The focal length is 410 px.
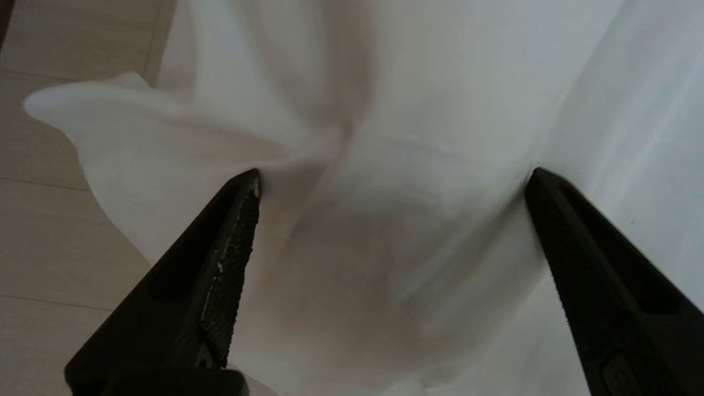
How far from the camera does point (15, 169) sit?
0.710 meters

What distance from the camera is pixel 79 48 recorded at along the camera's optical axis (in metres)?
0.735

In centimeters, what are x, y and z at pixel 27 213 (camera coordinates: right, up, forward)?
(-56.2, -2.8, 70.3)

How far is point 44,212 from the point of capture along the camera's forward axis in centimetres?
70.3

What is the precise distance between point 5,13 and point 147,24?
24.6 centimetres

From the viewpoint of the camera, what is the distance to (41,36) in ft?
2.384

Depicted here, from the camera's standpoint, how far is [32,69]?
723 millimetres

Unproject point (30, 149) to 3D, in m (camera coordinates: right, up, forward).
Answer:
(-0.564, 0.085, 0.713)

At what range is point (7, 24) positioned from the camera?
73.7 cm

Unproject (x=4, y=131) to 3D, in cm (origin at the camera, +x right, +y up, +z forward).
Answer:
(-61.3, 11.8, 71.7)

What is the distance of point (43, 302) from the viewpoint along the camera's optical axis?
68.7cm

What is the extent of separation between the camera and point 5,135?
2.349 ft

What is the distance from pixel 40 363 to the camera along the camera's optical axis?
2.217 feet
